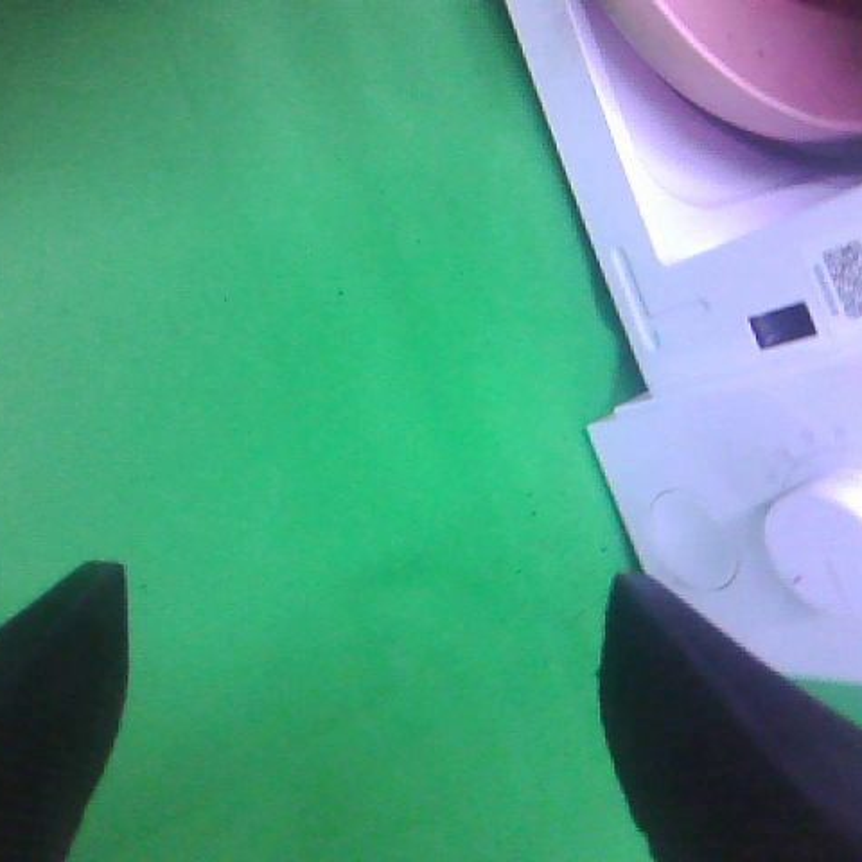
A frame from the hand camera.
jaw tip to the white knob located at (848, 539) distance (cm) ... 16.1
